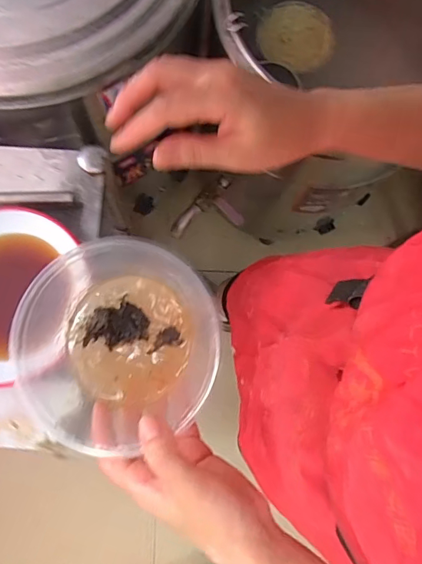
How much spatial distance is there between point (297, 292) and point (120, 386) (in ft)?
1.01

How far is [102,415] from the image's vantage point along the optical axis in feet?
1.21

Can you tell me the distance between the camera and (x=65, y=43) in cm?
52.3

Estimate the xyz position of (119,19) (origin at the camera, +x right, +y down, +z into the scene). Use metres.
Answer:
(-0.116, -0.333, 0.535)

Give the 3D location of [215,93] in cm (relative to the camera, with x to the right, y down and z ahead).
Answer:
(0.2, -11.9, 27.5)

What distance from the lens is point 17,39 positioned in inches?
20.28

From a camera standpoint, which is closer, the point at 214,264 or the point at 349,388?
the point at 349,388

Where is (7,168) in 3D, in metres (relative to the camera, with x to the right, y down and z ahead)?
(-0.274, -0.154, 0.581)

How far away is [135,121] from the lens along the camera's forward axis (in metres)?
0.28

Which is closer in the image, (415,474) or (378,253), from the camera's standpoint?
(415,474)

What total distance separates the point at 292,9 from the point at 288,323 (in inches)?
25.19

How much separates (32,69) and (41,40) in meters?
0.04

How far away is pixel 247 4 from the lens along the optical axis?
81.6 centimetres

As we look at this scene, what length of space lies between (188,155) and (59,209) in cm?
33.1

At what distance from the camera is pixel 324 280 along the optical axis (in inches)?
22.23

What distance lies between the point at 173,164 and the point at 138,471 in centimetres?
21.4

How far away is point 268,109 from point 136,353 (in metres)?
0.21

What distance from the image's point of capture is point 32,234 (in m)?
0.53

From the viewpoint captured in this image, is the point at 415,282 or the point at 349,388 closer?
the point at 415,282

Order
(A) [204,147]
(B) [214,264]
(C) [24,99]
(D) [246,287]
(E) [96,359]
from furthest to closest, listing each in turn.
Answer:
(B) [214,264] > (D) [246,287] > (C) [24,99] > (E) [96,359] > (A) [204,147]

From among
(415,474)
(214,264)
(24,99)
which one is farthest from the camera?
(214,264)

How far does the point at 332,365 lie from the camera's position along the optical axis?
16.95 inches

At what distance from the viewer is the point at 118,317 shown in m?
0.38
